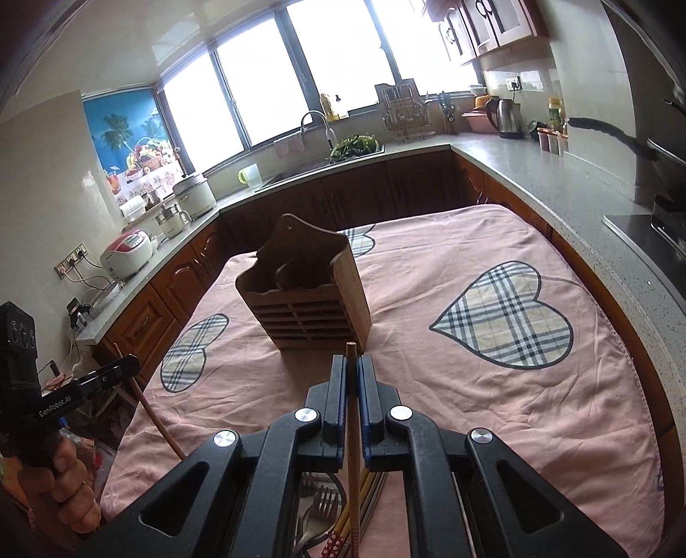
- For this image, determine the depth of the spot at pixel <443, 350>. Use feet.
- Relative to the camera, the spot at pixel <443, 350> sits at a depth of 1.0 feet.
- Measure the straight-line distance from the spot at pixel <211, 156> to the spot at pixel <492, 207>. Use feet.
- The spot at pixel <211, 156> and the spot at pixel <492, 207> sit about 8.0 feet from each other.
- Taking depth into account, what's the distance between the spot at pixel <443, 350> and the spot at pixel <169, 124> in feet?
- The distance of the spot at pixel <443, 350> from the spot at pixel <169, 124> is about 9.4 feet.
